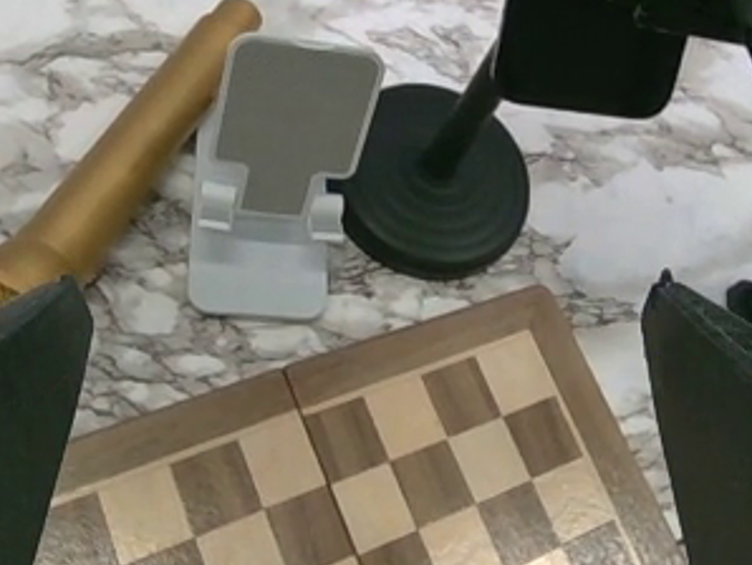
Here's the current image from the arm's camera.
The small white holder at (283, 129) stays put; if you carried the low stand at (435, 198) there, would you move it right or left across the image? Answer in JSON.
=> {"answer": "left"}
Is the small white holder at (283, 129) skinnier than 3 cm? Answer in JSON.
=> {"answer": false}
